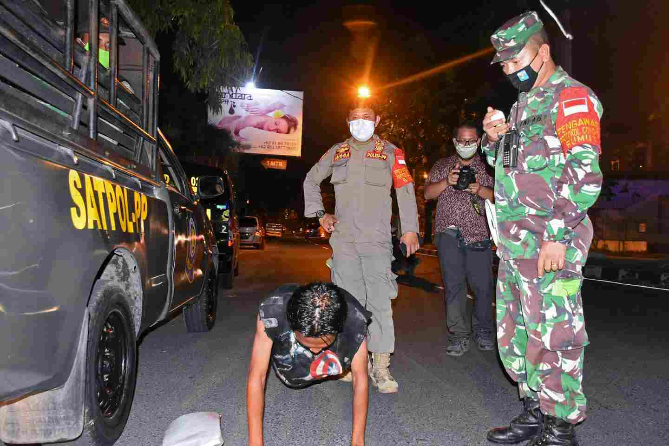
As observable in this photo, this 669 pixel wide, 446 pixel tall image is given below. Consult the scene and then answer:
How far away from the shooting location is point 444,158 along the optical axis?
5.55 m

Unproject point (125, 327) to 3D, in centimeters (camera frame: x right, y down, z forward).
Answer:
(-110, 55, 325)

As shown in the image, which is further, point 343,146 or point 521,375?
point 343,146

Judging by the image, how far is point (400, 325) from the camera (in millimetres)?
6887

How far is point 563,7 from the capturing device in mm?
11312

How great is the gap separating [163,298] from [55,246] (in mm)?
1952

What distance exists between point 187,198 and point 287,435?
106 inches

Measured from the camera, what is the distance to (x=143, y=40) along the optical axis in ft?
13.7

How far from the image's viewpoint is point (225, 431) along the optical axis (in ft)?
11.0

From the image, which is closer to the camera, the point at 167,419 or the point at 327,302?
the point at 327,302

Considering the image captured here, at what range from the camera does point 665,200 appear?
93.4 ft

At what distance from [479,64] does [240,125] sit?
18.5 metres

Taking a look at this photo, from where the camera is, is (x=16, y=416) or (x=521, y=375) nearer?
(x=16, y=416)

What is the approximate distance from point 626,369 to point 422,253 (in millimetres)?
18543

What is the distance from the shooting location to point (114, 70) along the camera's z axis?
11.2ft

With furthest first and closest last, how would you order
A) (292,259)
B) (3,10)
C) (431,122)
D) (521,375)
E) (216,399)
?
1. (431,122)
2. (292,259)
3. (216,399)
4. (521,375)
5. (3,10)

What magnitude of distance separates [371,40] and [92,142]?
1846 cm

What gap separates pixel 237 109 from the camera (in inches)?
1313

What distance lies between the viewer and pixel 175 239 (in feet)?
14.6

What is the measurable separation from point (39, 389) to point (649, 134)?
30.5 metres

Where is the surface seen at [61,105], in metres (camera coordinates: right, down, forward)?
(-1.21, -0.52, 2.73)

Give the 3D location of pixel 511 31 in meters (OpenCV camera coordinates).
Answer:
(0.91, -0.99, 3.18)

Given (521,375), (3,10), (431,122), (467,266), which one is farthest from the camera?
(431,122)
